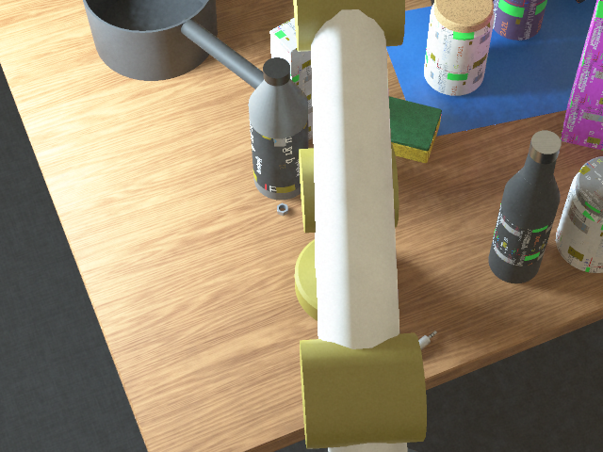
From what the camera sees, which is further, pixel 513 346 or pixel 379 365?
pixel 513 346

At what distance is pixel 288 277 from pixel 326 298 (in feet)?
1.394

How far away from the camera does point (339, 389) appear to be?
0.910 m

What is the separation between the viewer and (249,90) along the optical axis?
1.534 m

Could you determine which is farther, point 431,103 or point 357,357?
point 431,103

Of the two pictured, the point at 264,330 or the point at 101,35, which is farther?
the point at 101,35

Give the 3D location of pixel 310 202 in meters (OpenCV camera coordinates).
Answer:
(0.009, -0.023, 1.165)

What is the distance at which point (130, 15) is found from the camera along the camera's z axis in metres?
1.602

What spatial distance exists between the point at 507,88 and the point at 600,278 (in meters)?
0.297

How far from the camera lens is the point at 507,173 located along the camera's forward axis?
4.782 feet

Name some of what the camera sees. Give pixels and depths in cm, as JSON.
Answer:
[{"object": "jar", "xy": [458, 44], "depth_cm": 143.7}]

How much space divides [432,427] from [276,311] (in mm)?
872

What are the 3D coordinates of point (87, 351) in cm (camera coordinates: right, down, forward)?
(-40.3, 23.7, 223.3)

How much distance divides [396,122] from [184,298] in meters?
0.342

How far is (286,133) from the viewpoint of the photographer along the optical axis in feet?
4.365

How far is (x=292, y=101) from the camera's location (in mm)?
1311

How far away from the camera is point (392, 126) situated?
1459mm

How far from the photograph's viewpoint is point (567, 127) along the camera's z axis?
1458 millimetres
